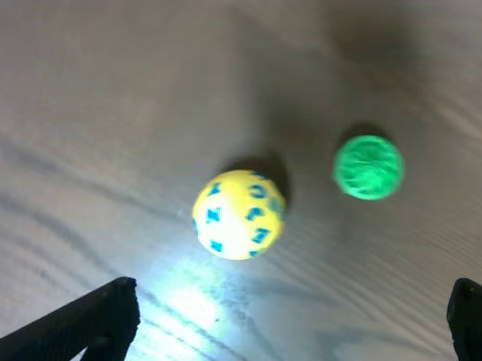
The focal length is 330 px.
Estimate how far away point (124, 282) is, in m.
0.09
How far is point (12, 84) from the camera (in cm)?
26.7
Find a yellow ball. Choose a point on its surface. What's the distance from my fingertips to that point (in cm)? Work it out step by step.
Where the fingertips would meet: pixel (285, 296), depth ≈ 9.5 cm
Yellow ball: pixel (238, 210), depth ≈ 21.5 cm
Forward = object depth - fingertip depth = 21.5 - 9.5 = 12.0 cm
Right of the fingertips ≈ -3.2 cm
Down from the fingertips ≈ -1.5 cm
Distance = √(forward² + right² + down²) = √(12.0² + (-3.2)² + (-1.5)²) = 12.5 cm
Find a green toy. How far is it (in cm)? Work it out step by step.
Pixel: (370, 160)
Edge pixels: (369, 135), (369, 200)
Span in pixels = 200 - 135 = 65 px
Real span ≈ 5.2 cm
Distance from the camera = focal length × real span / span in pixels = 330 × 5.2 / 65 = 26.4 cm
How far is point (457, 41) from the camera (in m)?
0.30
